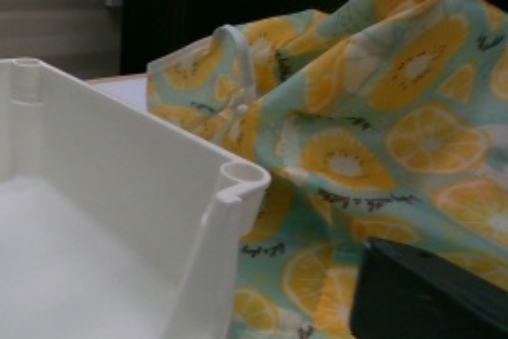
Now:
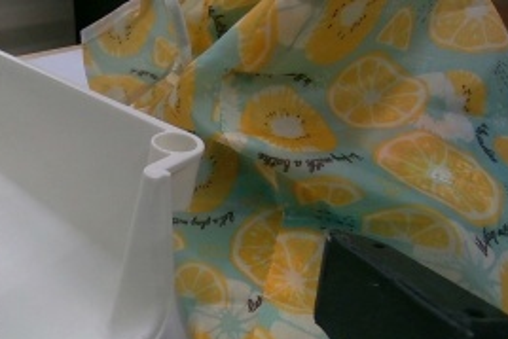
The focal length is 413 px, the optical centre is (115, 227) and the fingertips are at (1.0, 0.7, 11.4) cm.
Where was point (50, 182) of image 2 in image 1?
[108, 202]
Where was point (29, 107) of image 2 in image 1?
[97, 130]
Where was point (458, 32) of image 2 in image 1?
out of view
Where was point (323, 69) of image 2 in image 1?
[383, 115]
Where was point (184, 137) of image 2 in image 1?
[252, 168]
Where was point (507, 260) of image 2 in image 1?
out of view
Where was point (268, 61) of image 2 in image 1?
[331, 105]
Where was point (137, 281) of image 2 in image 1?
[196, 299]
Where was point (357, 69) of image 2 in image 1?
[415, 117]
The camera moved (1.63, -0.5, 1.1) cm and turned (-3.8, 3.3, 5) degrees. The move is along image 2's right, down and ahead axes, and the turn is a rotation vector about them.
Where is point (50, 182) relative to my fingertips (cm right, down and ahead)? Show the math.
Same point in image 1: (108, 202)
Lens distortion: small
With the camera's turn undone = (108, 202) rotated by (3.8, -3.3, -5) degrees = (81, 176)
Shift in x = 81 - 50 = 31 px
Pixels from centre = 81 - 115 = -34 px
Depth = (focal length · move right - pixels from centre · move ahead) / shift = (413 · 1.63 - (-34) · 1.1) / 31 = (673.19 - (-37.4)) / 31 = 710.59 / 31 = 22.9 cm
Right of the camera = (x - centre x) · depth / focal length = (50 - 115) · 22.9 / 413 = -3.6 cm
Down from the camera = (y - centre y) · depth / focal length = (182 - 227) · 22.9 / 413 = -2.5 cm
Offset = (right, down, depth) - fingertips = (-3.6, -2.5, 22.9) - (1.0, 0.7, 11.4) = (-4.6, -3.2, 11.5) cm
Between the fingers? no
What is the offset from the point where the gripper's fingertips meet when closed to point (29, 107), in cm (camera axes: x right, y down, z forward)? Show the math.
Same point in image 1: (97, 130)
Lens distortion: small
With the camera's turn undone = (97, 130) rotated by (3.8, -3.3, -5) degrees = (63, 103)
Shift in x = 63 - 29 = 34 px
Pixels from centre = 63 - 115 = -52 px
Depth = (focal length · move right - pixels from centre · move ahead) / shift = (413 · 1.63 - (-52) · 1.1) / 34 = (673.19 - (-57.2)) / 34 = 730.39 / 34 = 21.5 cm
Right of the camera = (x - centre x) · depth / focal length = (29 - 115) · 21.5 / 413 = -4.5 cm
Down from the camera = (y - centre y) · depth / focal length = (107 - 227) · 21.5 / 413 = -6.2 cm
Offset = (right, down, depth) - fingertips = (-4.5, -6.2, 21.5) - (1.0, 0.7, 11.4) = (-5.5, -6.9, 10.1) cm
Between the fingers? no
